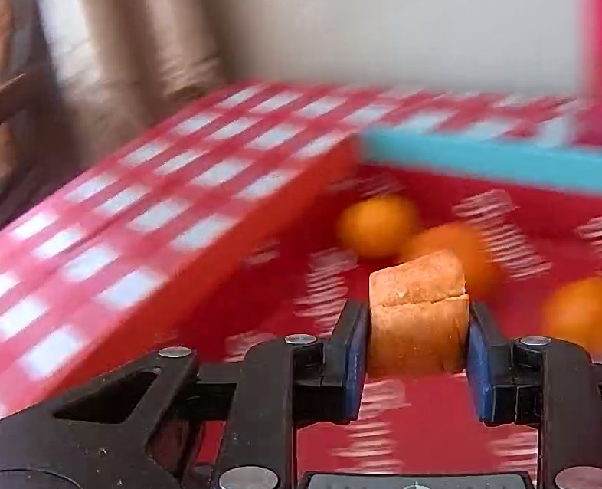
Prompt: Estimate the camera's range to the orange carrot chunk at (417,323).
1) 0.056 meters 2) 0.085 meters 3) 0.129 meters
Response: 3

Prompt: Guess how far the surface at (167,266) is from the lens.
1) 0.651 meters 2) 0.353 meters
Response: 2

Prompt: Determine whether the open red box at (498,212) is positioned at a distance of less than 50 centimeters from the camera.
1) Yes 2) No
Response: 1

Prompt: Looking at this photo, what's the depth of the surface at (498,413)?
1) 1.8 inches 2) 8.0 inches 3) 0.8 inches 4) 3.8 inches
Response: 4

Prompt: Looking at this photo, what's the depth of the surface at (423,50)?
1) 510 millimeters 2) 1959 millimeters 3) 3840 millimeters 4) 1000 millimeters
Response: 1

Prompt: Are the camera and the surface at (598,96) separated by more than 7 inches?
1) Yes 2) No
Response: 1

